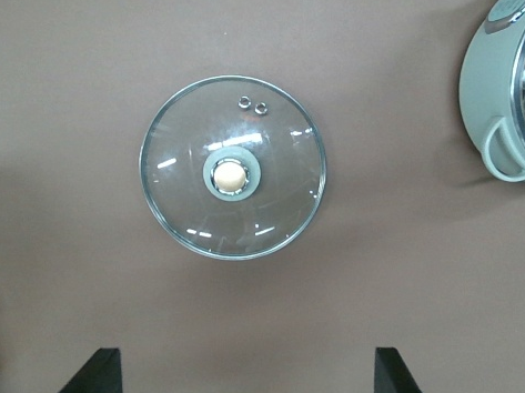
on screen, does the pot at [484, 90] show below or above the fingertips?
above

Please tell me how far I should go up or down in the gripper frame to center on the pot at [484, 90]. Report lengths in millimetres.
up 149 millimetres

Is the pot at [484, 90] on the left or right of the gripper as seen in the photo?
right

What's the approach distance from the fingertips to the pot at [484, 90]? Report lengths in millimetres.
316 millimetres

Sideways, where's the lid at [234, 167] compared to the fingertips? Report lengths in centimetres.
left 3.9 centimetres

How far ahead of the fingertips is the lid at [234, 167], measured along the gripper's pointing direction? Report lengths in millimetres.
348 millimetres

